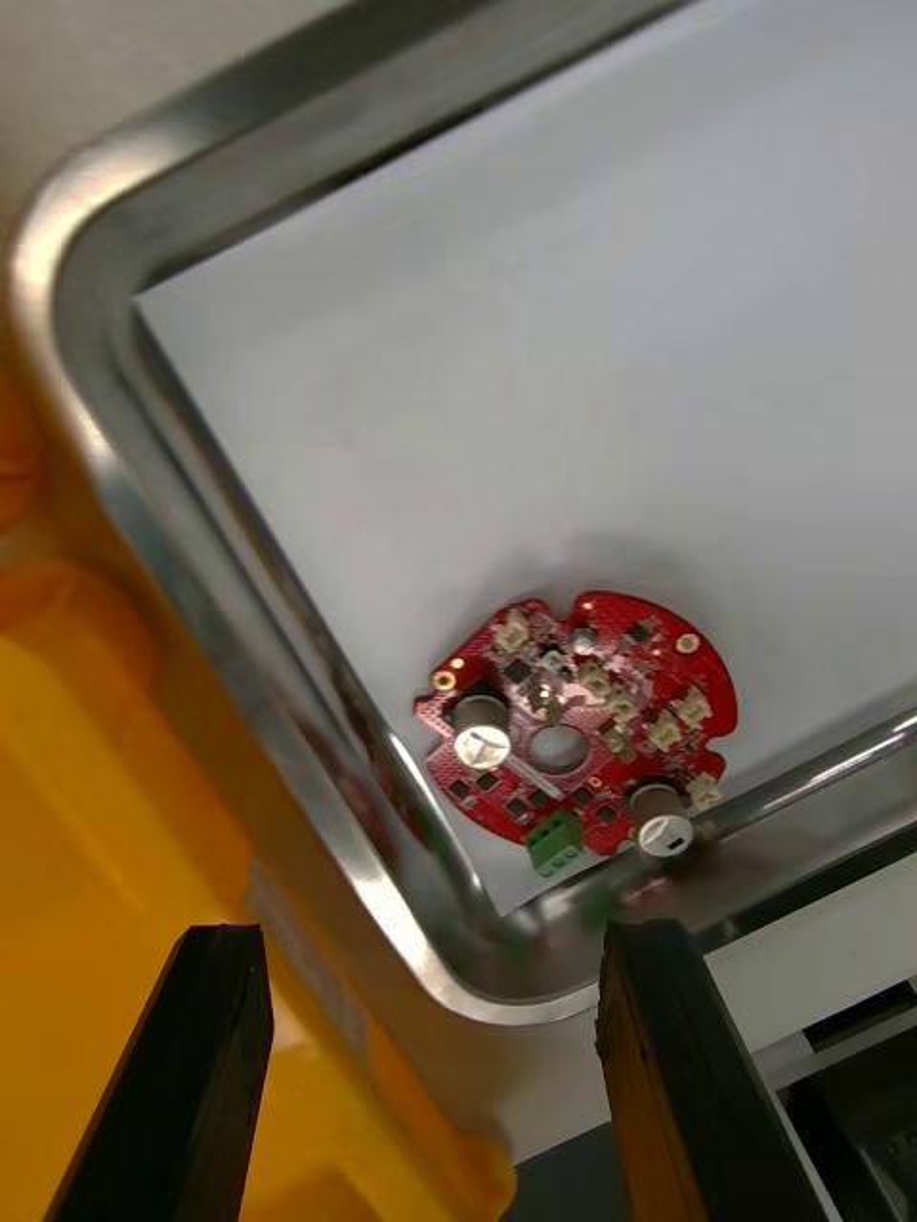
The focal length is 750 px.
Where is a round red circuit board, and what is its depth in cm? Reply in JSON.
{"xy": [575, 716], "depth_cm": 21.7}
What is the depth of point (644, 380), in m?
0.201
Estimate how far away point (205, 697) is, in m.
0.208
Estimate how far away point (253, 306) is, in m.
0.184
